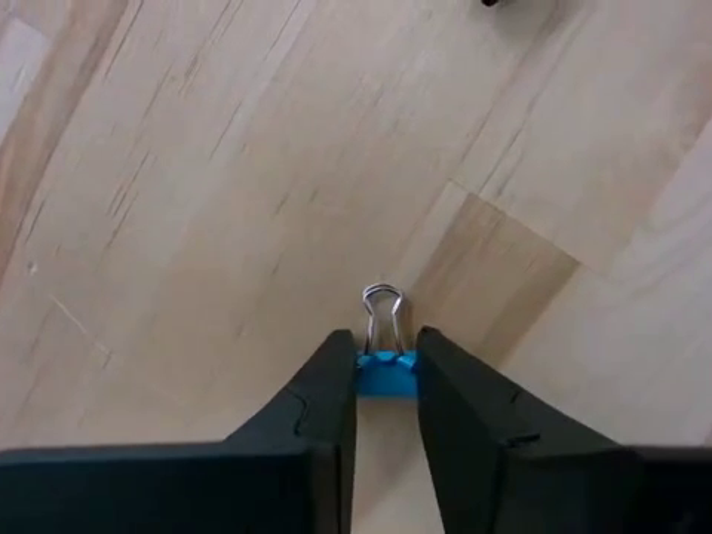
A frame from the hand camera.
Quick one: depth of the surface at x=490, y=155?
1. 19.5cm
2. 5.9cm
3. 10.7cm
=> 3.
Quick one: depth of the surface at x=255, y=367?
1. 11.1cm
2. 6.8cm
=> 1.
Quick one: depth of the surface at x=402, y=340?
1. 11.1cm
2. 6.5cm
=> 1.
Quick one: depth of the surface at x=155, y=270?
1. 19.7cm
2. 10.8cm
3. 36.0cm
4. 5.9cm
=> 2.
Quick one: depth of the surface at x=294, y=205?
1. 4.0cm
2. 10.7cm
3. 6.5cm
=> 2.
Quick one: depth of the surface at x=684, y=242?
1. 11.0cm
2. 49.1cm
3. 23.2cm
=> 1.
